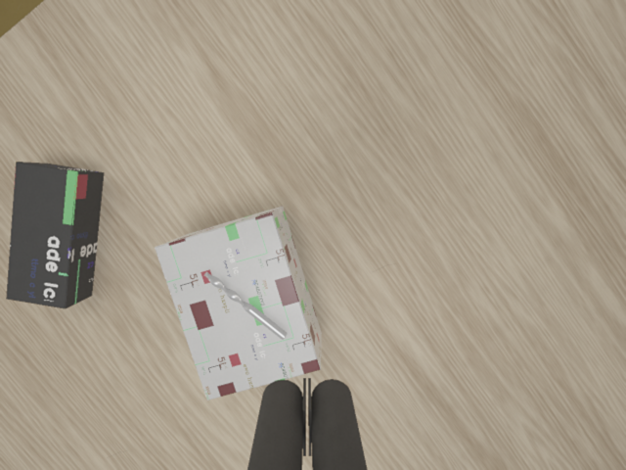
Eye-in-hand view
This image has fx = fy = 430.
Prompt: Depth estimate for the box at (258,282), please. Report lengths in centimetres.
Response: Around 29.3 cm.

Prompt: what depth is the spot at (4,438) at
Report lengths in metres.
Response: Around 0.395 m.

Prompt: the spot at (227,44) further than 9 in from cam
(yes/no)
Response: Yes.

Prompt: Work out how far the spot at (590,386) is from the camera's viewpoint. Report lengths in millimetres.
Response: Around 373 mm.

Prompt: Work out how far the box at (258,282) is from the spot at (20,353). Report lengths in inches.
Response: Around 10.0 in.

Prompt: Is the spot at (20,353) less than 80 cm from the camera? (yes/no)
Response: Yes.

